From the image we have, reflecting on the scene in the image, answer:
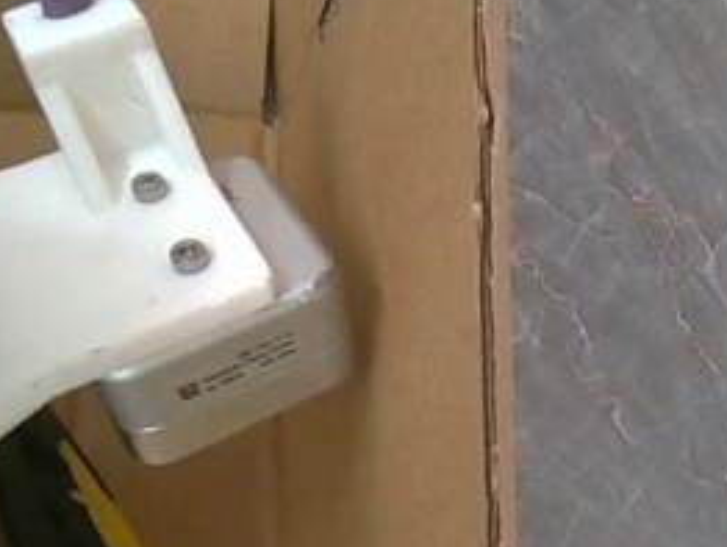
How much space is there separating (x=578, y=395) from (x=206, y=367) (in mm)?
175

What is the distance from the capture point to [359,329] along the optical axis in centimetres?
17.5

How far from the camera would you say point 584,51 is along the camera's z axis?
0.37 meters

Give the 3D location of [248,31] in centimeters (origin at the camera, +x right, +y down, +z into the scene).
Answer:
(-2.9, -6.3, 30.2)

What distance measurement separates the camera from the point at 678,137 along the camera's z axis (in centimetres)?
36.7

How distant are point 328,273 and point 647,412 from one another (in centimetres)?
18.6

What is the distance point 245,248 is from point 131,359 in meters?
0.02

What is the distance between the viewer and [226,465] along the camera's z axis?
26.7 cm

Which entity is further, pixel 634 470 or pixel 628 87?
pixel 628 87

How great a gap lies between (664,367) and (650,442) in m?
0.03

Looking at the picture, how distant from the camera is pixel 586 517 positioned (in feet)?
1.01

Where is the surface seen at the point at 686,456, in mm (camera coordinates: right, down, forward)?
(100, 57, 324)

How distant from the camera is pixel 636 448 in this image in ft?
1.05

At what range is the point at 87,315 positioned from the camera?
0.549 feet

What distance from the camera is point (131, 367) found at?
16.8 cm

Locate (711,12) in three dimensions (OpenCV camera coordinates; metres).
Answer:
(0.127, -0.095, 0.393)

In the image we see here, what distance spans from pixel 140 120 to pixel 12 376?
1.79 inches

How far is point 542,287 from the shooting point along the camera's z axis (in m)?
0.33

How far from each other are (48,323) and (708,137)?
0.27 meters
